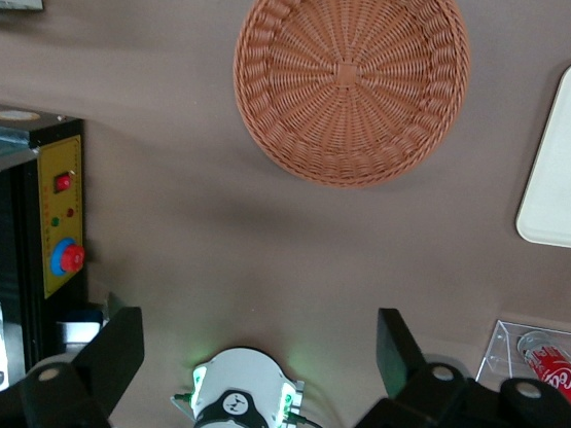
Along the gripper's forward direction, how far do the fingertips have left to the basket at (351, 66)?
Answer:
0.403 meters.
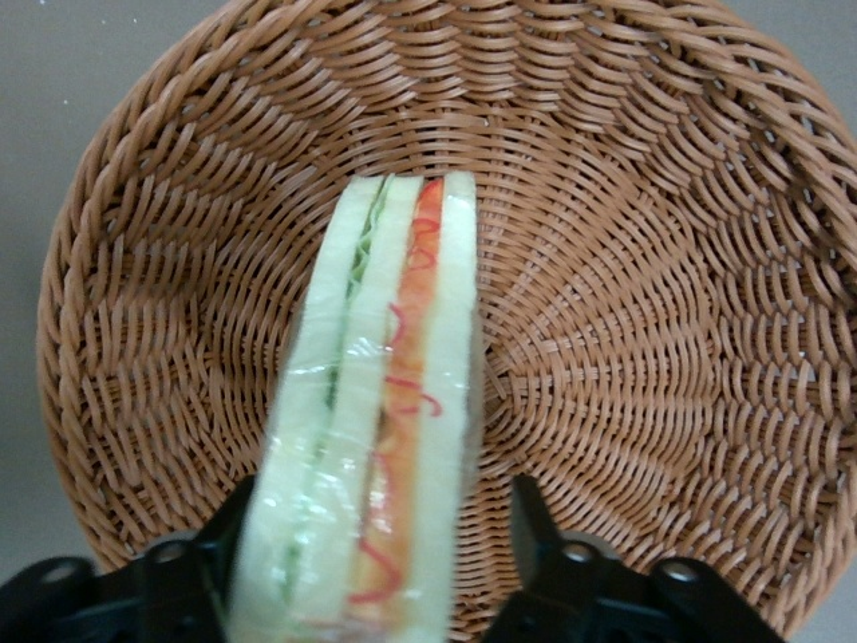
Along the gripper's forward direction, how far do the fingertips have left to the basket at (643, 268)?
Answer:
0.051 meters.
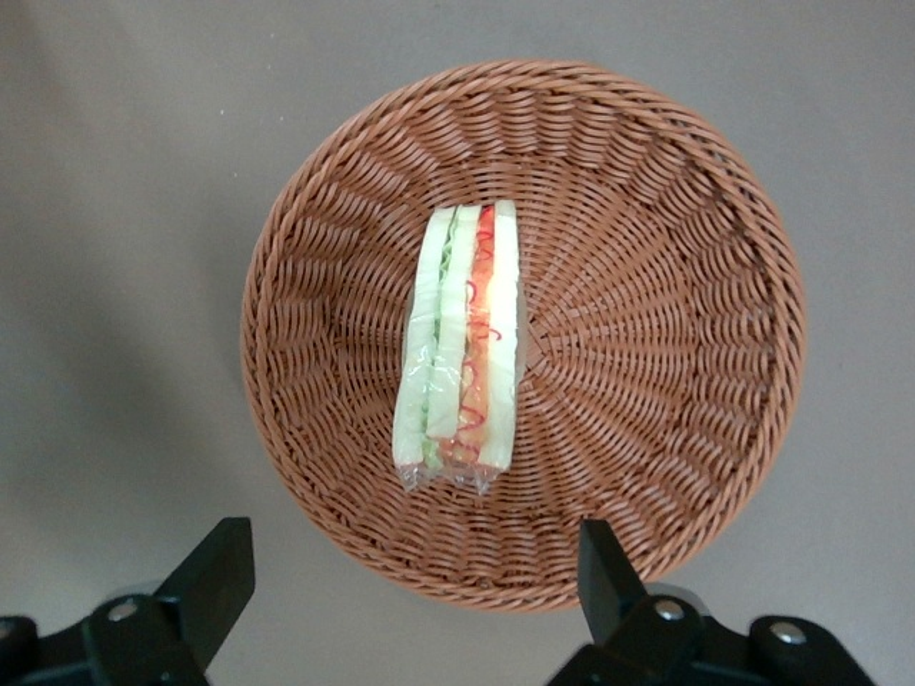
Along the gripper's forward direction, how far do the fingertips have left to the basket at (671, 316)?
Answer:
0.165 meters.
